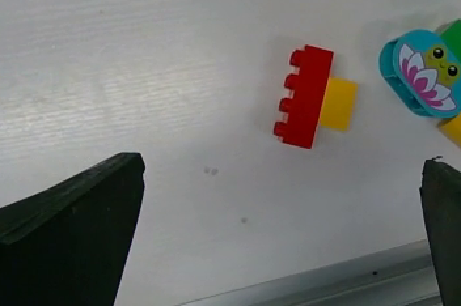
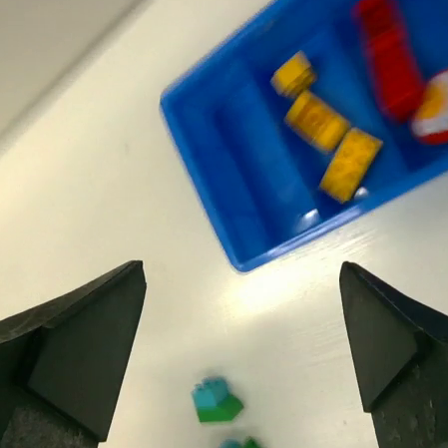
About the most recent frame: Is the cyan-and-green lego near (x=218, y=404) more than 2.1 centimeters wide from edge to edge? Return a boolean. True
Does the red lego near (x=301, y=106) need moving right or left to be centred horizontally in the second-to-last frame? Left.
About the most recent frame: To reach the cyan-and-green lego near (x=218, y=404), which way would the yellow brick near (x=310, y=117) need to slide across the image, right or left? Left.
